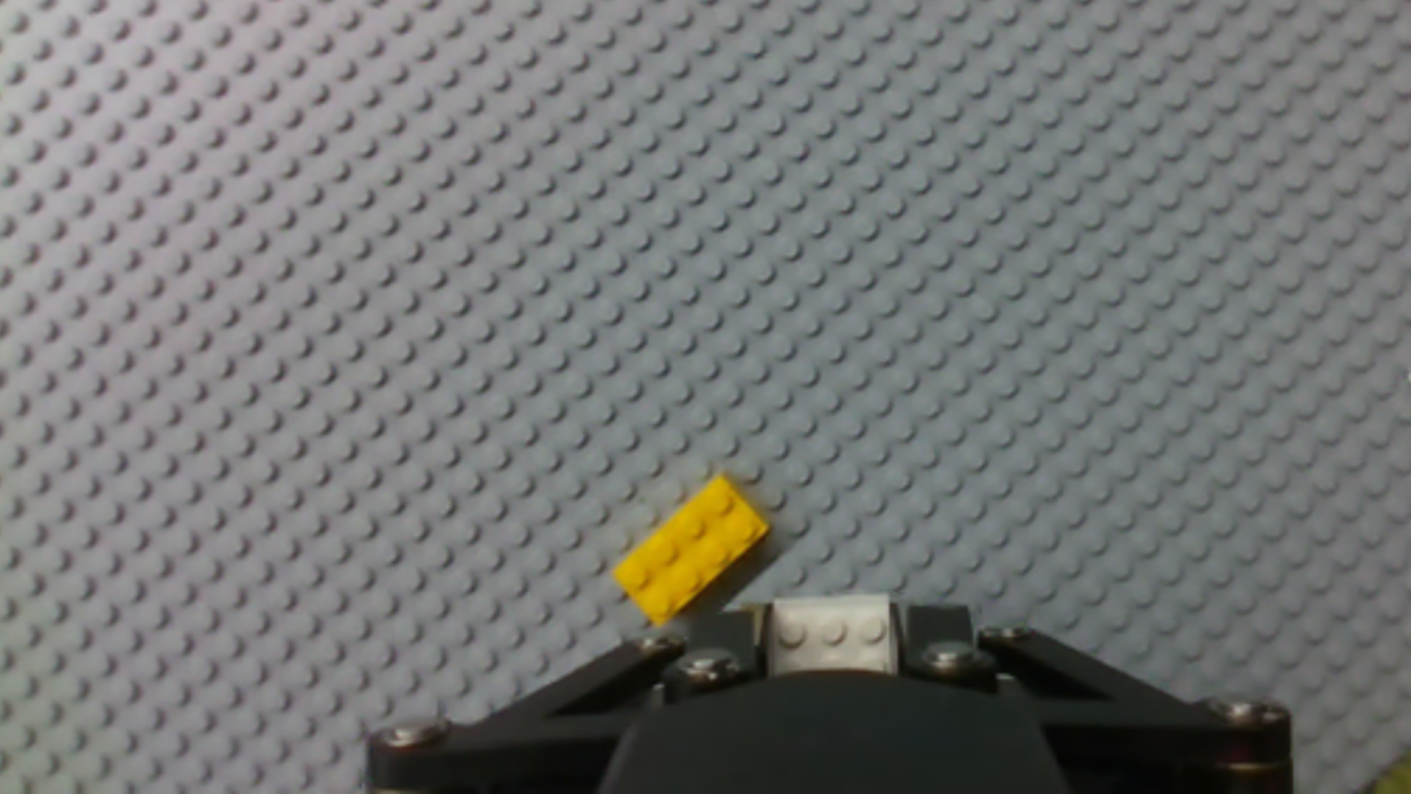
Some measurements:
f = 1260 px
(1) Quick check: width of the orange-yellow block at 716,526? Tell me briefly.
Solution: Maybe 0.016 metres.
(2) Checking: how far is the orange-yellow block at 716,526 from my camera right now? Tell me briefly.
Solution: Around 0.278 metres.
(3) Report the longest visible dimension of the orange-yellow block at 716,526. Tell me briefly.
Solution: Roughly 0.032 metres at its longest.
